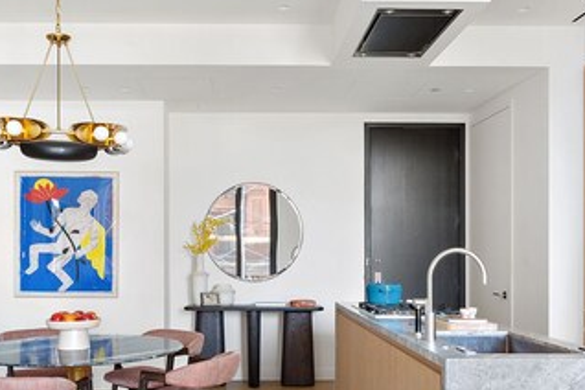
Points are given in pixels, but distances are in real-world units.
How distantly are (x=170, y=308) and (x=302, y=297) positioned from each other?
4.43 feet

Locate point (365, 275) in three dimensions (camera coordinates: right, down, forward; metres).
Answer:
(0.73, 0.83, 6.34)

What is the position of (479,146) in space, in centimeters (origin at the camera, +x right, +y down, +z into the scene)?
(178, -45, 622)

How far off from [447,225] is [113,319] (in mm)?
3456

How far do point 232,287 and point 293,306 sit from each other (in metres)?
0.69

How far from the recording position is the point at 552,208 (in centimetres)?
472

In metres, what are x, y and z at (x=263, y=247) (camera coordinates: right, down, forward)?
(-0.30, 0.54, 6.26)

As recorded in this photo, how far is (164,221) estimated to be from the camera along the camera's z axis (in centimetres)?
571

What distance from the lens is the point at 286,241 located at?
20.6 ft

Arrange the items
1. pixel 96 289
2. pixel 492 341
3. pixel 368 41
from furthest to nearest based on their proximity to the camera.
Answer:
pixel 96 289 → pixel 368 41 → pixel 492 341

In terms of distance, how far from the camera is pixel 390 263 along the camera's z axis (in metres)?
6.37

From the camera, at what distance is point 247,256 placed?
20.5 feet

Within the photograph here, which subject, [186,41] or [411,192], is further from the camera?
[411,192]

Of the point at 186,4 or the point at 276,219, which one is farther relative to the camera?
the point at 276,219

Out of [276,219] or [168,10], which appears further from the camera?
[276,219]

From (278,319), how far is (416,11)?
340 cm

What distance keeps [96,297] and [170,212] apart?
1171mm

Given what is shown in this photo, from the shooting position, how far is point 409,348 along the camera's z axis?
8.40ft

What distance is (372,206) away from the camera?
6.42 metres

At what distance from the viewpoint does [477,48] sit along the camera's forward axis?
4837 mm

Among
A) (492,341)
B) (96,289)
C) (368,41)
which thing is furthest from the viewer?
(96,289)

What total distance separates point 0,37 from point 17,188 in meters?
1.51

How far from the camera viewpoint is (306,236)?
6307mm
